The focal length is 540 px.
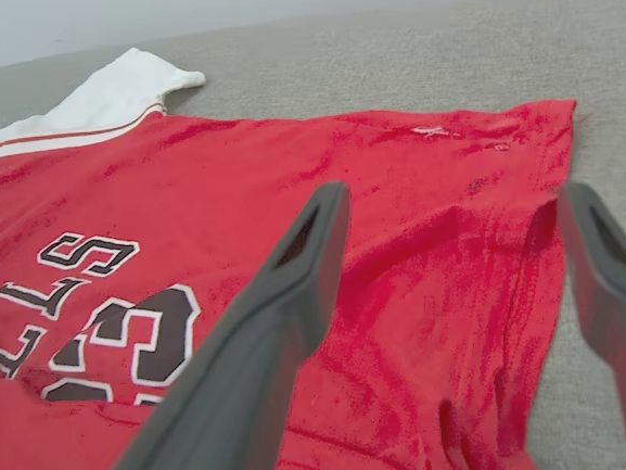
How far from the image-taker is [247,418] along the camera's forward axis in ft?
0.232

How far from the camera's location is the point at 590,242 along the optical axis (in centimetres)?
8.1

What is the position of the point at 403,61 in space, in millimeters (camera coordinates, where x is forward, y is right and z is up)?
(354, 60, 120)

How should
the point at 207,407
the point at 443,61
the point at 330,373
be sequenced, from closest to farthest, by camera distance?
the point at 207,407, the point at 330,373, the point at 443,61

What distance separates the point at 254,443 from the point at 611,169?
0.720 feet

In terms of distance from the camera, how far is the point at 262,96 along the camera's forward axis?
0.387 meters

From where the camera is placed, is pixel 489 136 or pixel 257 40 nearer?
pixel 489 136

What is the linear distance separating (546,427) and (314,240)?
13.7 centimetres

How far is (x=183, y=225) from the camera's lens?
319mm

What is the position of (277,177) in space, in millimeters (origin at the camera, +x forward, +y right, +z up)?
(312, -19, 33)

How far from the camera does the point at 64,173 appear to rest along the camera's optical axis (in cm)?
40.5

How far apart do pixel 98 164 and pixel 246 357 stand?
0.347 metres

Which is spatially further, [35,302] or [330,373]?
[35,302]

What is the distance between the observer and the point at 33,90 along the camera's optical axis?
56.6cm

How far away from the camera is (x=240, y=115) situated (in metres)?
0.381

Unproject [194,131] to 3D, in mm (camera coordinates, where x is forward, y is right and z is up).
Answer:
(374, -76, 69)

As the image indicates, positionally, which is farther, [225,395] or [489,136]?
[489,136]

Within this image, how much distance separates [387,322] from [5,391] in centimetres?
18.6

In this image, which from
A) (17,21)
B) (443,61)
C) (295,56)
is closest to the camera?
(443,61)

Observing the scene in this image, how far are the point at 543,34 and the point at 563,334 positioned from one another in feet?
0.721

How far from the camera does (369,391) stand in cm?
21.3

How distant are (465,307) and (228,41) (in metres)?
0.373

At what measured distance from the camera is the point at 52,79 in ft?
1.882
